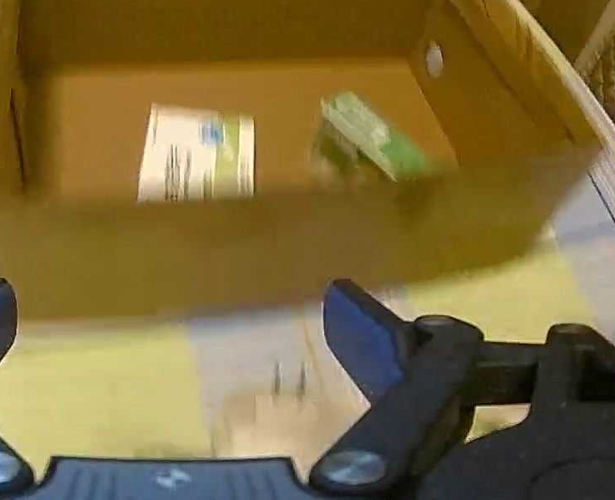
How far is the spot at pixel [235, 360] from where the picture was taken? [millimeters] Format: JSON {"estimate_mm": 346}
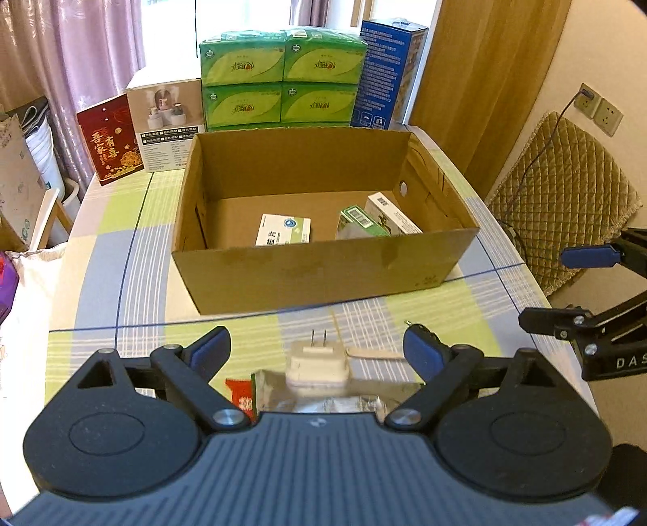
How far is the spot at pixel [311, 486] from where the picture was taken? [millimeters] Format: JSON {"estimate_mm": 41}
